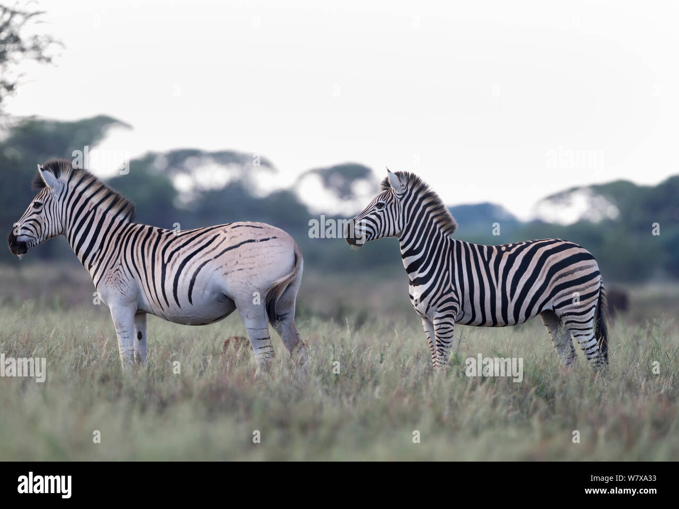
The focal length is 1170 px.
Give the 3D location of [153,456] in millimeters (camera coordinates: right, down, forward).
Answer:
(-1074, 1167, 6771)

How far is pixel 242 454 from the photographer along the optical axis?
23.2 ft

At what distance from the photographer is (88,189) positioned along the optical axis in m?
12.2

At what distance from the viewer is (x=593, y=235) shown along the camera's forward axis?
67.0 meters

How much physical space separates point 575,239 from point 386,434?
6020 cm

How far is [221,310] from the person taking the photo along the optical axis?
11412 mm

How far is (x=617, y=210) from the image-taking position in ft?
240

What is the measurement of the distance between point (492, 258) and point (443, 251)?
52 cm

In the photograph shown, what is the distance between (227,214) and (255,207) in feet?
6.57

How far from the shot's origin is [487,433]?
774cm

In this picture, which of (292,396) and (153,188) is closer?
(292,396)

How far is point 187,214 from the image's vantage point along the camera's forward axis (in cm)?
7279

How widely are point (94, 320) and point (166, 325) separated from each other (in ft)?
11.0

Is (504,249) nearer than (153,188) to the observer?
Yes

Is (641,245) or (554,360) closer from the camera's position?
(554,360)

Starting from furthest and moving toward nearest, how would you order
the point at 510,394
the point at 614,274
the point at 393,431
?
the point at 614,274
the point at 510,394
the point at 393,431

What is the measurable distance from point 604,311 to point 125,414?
5.84 metres

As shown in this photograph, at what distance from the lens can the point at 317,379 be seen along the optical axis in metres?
10.1

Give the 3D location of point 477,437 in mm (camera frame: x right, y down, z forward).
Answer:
(939, 1244, 7955)

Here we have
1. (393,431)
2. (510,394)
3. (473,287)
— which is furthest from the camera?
(473,287)

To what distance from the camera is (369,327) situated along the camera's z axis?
20.8 metres

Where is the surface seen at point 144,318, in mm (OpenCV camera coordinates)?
(-2039, 666, 12261)

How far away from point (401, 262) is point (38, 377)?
5002 cm
